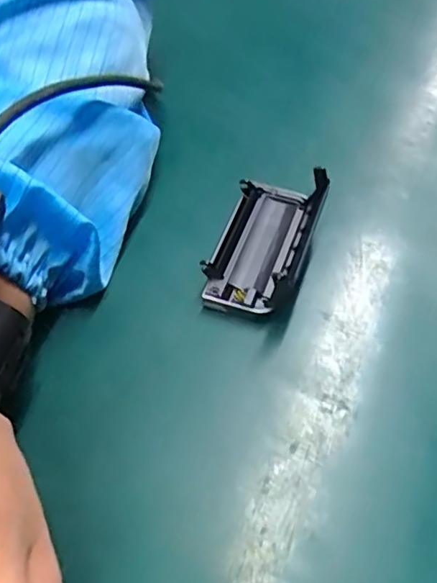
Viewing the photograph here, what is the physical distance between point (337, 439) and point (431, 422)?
0.130ft

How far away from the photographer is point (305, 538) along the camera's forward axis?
0.195 meters

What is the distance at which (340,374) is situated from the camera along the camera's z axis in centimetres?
23.2

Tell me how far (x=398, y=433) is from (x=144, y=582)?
0.367 ft

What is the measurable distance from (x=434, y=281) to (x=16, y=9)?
0.758ft

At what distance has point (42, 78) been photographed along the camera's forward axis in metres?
0.246

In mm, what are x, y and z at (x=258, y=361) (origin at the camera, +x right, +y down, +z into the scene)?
(18, 31, 240)

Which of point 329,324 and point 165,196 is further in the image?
point 165,196

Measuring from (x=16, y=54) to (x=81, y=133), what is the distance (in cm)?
4.5

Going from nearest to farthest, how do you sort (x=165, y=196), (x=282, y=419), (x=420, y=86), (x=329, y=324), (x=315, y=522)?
1. (x=315, y=522)
2. (x=282, y=419)
3. (x=329, y=324)
4. (x=165, y=196)
5. (x=420, y=86)

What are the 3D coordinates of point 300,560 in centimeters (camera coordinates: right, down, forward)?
(2.9, 9.6, 19.2)

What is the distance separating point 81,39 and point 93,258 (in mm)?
106

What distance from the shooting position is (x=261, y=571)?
191mm

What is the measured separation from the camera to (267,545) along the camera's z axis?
19.6cm

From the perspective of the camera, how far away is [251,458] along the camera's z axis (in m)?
0.214

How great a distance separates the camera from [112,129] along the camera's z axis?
26.0 centimetres

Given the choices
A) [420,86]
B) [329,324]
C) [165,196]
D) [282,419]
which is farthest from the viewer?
[420,86]

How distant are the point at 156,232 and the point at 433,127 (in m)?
0.173

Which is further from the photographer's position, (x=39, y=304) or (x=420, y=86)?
(x=420, y=86)

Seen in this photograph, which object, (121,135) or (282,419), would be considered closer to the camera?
(282,419)

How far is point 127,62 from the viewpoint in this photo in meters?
0.285

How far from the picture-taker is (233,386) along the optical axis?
0.765 ft

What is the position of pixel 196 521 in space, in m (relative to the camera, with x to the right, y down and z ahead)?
(-0.008, 0.086, 0.203)
